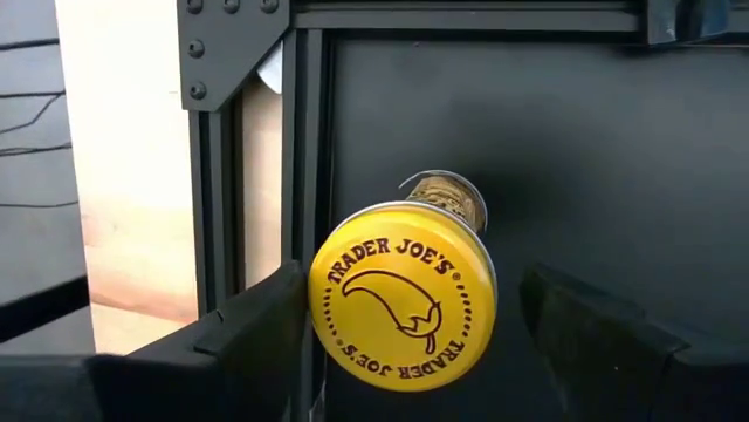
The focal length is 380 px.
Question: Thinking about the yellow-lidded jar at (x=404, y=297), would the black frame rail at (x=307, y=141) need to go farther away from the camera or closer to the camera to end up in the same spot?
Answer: closer

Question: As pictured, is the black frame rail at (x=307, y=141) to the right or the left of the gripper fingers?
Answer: left

